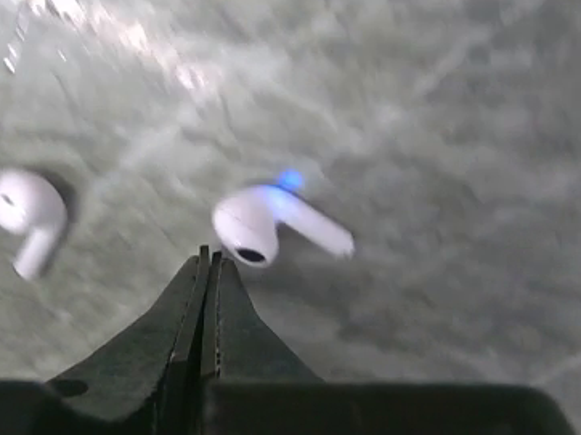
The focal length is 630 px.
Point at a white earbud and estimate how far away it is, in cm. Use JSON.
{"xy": [26, 206], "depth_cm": 15.0}
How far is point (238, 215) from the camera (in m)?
0.142
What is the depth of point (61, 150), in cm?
15.5
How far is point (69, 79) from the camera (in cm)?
14.7
